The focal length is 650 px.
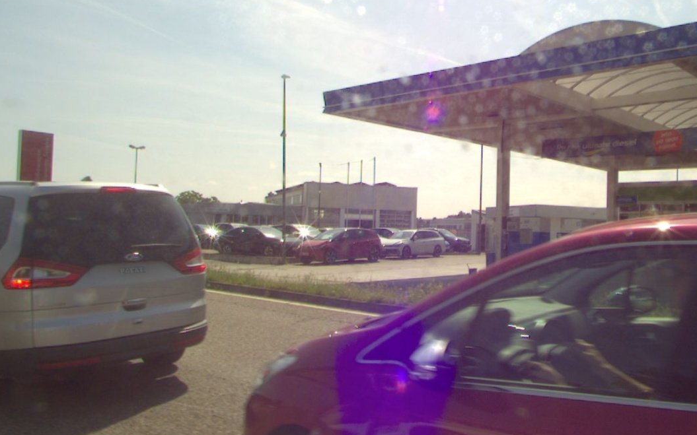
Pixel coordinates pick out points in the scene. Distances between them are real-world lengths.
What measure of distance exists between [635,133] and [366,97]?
10.3 metres

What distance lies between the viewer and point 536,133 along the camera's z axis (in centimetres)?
2367

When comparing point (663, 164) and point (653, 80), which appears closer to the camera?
point (653, 80)

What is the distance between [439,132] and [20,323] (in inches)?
817

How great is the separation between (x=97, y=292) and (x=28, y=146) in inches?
842

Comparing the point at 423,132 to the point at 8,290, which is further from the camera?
the point at 423,132

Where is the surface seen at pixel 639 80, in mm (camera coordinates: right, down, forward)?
(8975, -4037, 19095)

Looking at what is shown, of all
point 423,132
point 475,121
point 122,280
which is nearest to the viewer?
point 122,280

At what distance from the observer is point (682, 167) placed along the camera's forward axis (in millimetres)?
32400

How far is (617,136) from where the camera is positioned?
19079mm

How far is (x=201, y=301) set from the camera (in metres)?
5.86

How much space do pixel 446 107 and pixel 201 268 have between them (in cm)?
1484

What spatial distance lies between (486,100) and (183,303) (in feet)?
46.6

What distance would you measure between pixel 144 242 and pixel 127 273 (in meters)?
1.19

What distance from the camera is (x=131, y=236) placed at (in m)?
6.82

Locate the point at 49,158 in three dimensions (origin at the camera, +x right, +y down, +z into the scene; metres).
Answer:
(-10.73, -2.07, 24.63)

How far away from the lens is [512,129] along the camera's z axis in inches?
898

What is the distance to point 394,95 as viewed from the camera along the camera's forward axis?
62.0 feet

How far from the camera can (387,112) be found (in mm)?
20892

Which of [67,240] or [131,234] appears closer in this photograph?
[67,240]

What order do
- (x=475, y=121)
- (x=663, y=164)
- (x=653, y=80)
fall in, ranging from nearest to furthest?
(x=653, y=80)
(x=475, y=121)
(x=663, y=164)

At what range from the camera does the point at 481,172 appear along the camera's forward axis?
42.6 m

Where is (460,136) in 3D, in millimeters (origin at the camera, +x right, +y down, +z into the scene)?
(4489, -3104, 25504)
